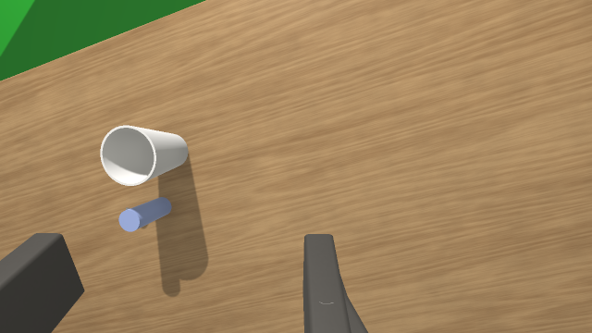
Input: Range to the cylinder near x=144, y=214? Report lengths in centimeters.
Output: Around 43.4 cm.
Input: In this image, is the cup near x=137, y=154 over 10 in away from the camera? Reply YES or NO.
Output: YES
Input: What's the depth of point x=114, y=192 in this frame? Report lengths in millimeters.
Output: About 514 mm from the camera.
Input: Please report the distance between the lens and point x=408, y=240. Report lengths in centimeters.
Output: Its depth is about 45.6 cm.
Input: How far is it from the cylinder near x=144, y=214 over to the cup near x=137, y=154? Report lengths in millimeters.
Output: The distance is about 92 mm.
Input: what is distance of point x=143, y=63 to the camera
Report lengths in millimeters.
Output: The depth is 478 mm.
